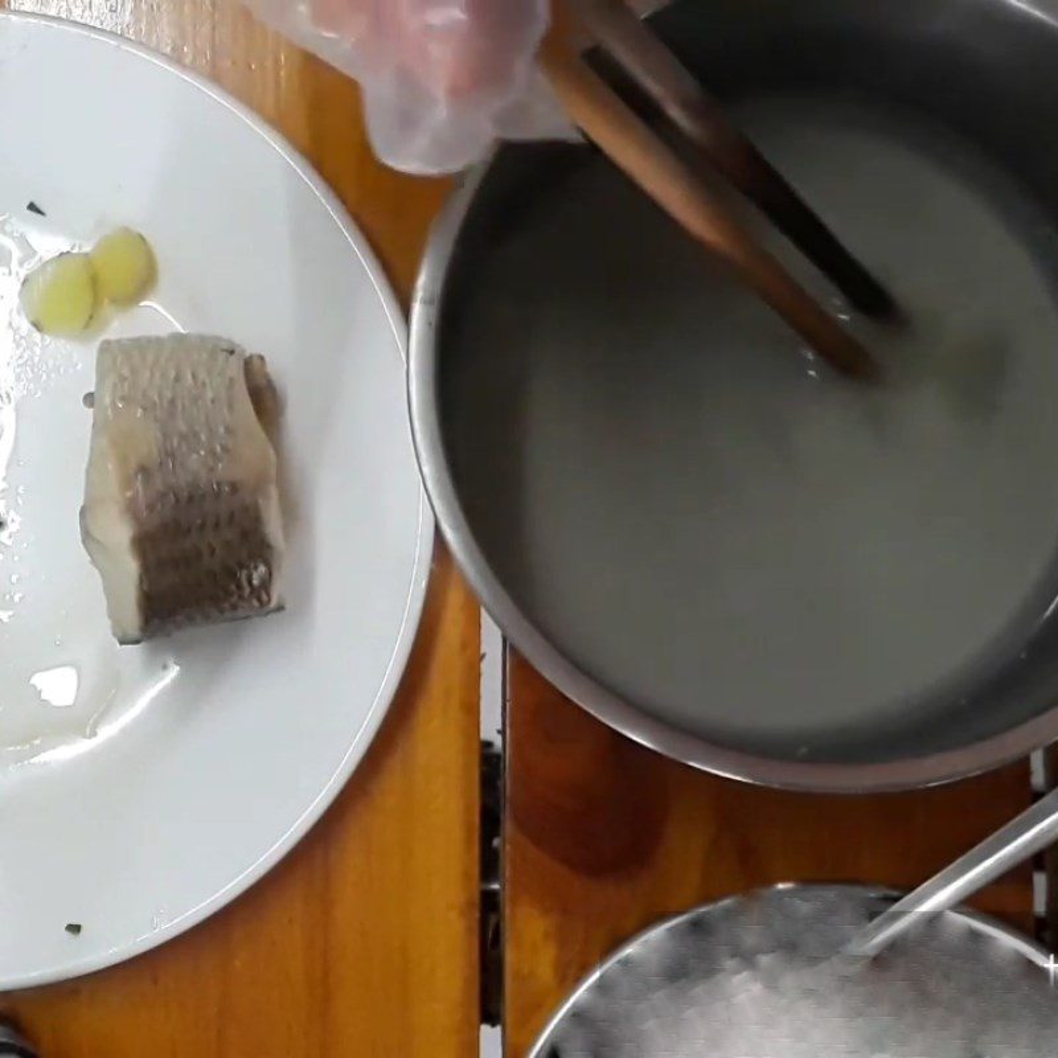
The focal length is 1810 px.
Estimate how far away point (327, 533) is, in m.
0.549
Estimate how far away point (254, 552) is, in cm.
54.5
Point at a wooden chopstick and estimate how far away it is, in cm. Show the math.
Position in the image: (692, 204)
Opposite edges: (541, 48), (866, 376)
Span in pixels = √((866 − 541)² + (376 − 48)²) = 462 px
Physical span ≈ 12.0 cm
Depth = focal length × physical span / span in pixels = 1810 × 12.0 / 462 = 47.0 cm
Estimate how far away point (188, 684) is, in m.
0.557
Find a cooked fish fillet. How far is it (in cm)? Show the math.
Position in the image: (181, 486)
Opposite edges: (179, 335), (187, 623)
Span in pixels = √((187 − 179)² + (623 − 335)²) = 288 px
Physical span ≈ 8.7 cm
Depth = focal length × physical span / span in pixels = 1810 × 8.7 / 288 = 54.7 cm
